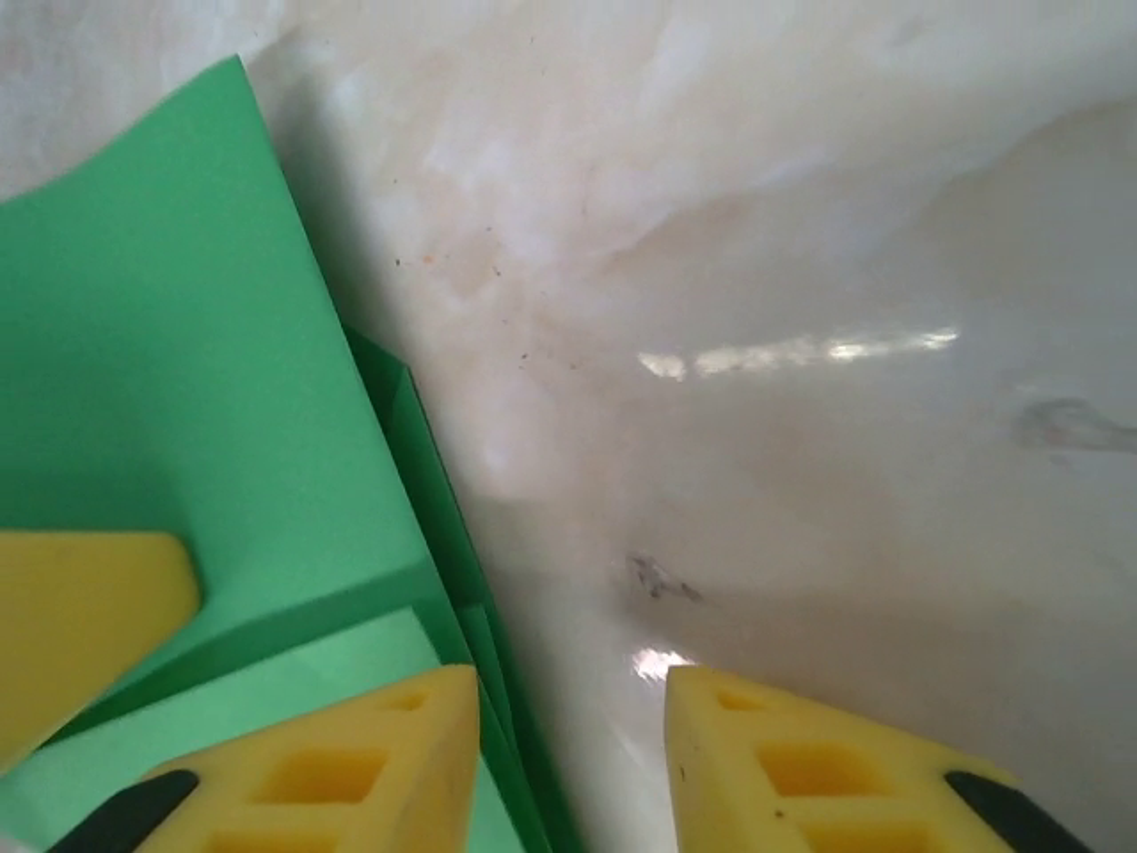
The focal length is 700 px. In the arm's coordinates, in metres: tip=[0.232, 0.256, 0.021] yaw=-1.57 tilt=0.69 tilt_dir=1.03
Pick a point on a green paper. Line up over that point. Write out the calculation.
Green paper: pixel (183, 398)
Going straight down, the gripper lands at: (630, 657)
Gap right in the image ≈ -0.071 m
Gap up in the image ≈ 0.038 m
Image right, in the arm's axes = (cos(yaw), sin(yaw)) = (cos(-1.57), sin(-1.57)) = (0.001, -1.000)
Image up, in the arm's axes = (-sin(yaw), cos(yaw)) = (1.000, 0.001)
Move = gap right × image right + gap up × image up = -0.071 × (0.001, -1.000) + 0.038 × (1.000, 0.001) = (0.038, 0.071) m
Goal = tip + move = (0.232, 0.256) + (0.038, 0.071) = (0.270, 0.327) m
Length of the move = √(0.038² + 0.071²) = 0.081 m
Lined up before moving (within 0.02 m)? 0.081 ≥ 0.02, so no
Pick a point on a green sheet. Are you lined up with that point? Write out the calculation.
Green sheet: pixel (68, 777)
Going straight down, the gripper lands at: (630, 657)
Gap right in the image ≈ -0.077 m
Gap up in the image ≈ -0.022 m
Image right, in the arm's axes = (cos(yaw), sin(yaw)) = (cos(-1.57), sin(-1.57)) = (0.001, -1.000)
Image up, in the arm's axes = (-sin(yaw), cos(yaw)) = (1.000, 0.001)
Move = gap right × image right + gap up × image up = -0.077 × (0.001, -1.000) + (-0.022) × (1.000, 0.001) = (-0.022, 0.077) m
Goal = tip + move = (0.232, 0.256) + (-0.022, 0.077) = (0.210, 0.333) m
Length of the move = √((-0.022)² + 0.077²) = 0.080 m
Lined up (within 0.02 m)? 0.080 ≥ 0.02, so no
